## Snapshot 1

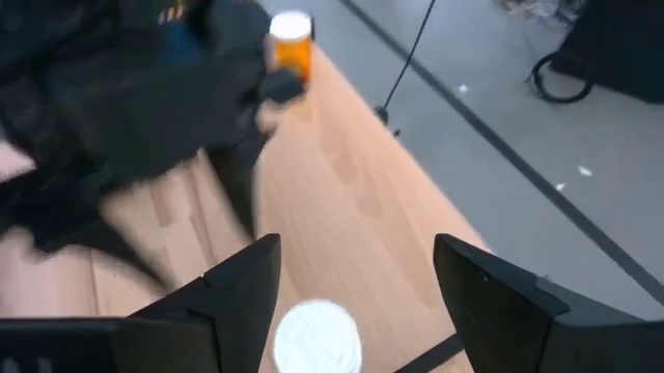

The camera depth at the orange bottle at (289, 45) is 0.37 metres.
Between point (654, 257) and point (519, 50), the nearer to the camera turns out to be point (654, 257).
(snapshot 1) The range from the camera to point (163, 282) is 0.18 metres.
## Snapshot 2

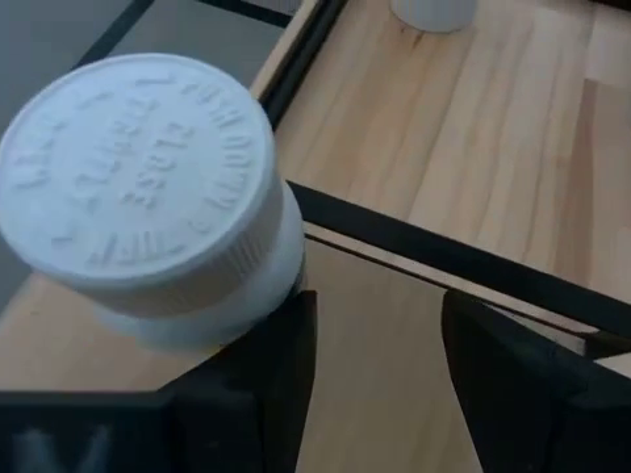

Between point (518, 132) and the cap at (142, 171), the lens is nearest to the cap at (142, 171).
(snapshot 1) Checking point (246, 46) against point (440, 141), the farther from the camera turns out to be point (440, 141).
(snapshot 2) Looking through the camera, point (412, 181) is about 0.35 metres away.
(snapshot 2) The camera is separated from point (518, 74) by 0.39 metres.
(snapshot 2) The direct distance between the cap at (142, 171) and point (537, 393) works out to 0.07 metres.
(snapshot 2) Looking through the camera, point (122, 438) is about 0.04 metres away.
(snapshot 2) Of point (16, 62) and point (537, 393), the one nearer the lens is point (537, 393).
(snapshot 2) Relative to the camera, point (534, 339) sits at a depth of 0.07 metres.
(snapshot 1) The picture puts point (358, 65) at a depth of 2.01 metres.
